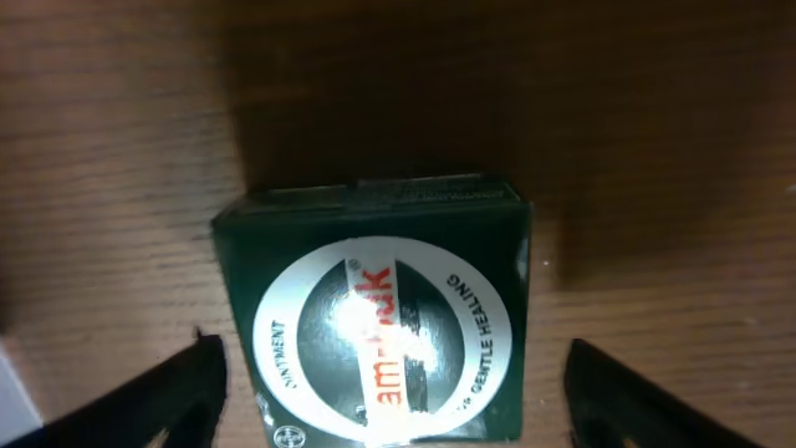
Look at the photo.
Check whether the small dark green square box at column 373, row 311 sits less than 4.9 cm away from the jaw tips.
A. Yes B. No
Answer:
A
